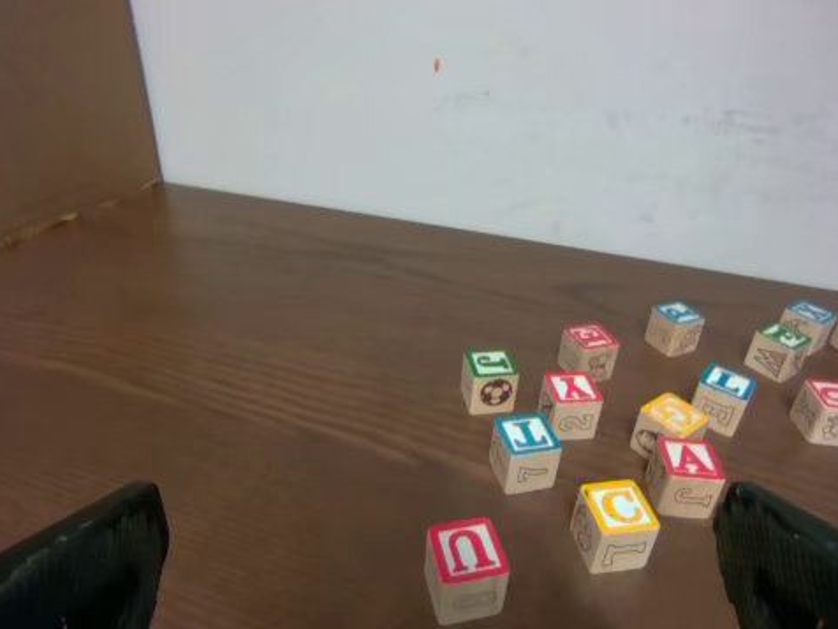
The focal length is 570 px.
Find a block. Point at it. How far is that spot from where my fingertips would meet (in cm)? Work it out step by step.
Where the fingertips would meet: pixel (431, 514), depth ≈ 9.5 cm
Block: pixel (615, 524), depth ≈ 26.6 cm
Ahead = object depth - fingertip depth = 26.6 - 9.5 = 17.1 cm
Right of the fingertips ≈ 8.4 cm
Down from the fingertips ≈ 6.5 cm
Distance = sqrt(ahead^2 + right^2 + down^2) = sqrt(17.1^2 + 8.4^2 + 6.5^2) = 20.1 cm
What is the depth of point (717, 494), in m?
0.298
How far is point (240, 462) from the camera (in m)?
0.325
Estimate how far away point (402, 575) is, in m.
0.270
